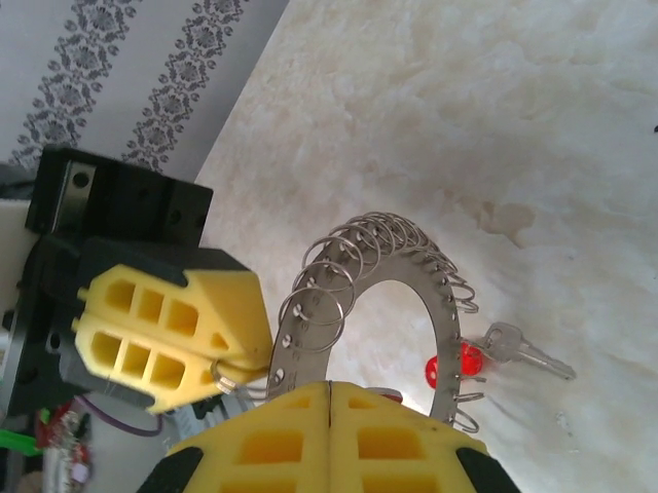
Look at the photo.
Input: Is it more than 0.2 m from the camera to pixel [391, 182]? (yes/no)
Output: yes
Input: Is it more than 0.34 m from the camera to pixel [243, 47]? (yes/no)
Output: yes
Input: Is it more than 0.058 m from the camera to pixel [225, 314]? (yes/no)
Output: yes
